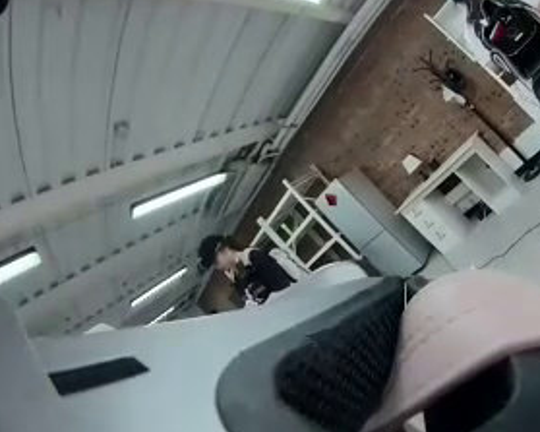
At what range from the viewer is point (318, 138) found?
4.741 meters

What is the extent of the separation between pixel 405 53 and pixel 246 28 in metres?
2.035

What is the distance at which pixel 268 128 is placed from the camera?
16.024 feet

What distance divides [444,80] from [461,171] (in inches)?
44.75

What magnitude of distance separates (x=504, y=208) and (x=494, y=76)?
157.8 centimetres

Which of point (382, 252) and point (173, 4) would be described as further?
point (382, 252)

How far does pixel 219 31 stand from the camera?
2.690 m

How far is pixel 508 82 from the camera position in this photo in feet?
7.391

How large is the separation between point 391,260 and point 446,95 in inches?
94.24

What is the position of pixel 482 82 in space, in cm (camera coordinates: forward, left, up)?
(258.6, -242.8, 153.8)

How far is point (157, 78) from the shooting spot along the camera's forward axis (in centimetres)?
281.1

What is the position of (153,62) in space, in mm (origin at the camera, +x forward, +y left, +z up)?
(2610, 1143, 1284)

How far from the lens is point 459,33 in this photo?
7.755ft

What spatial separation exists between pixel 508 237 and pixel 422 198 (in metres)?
1.297

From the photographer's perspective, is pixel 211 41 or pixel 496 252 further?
pixel 211 41

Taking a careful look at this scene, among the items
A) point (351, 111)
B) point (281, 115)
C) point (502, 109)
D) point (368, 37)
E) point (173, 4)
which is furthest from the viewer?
point (281, 115)

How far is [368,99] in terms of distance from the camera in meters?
3.824

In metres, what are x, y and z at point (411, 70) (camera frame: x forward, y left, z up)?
(3.181, -1.718, 1.863)

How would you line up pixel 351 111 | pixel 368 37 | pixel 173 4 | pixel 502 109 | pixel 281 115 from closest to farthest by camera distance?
pixel 173 4, pixel 502 109, pixel 368 37, pixel 351 111, pixel 281 115

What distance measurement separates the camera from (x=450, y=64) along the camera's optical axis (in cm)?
278.3

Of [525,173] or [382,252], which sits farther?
[382,252]

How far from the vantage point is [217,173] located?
14.810ft

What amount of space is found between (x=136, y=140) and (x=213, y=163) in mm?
1602
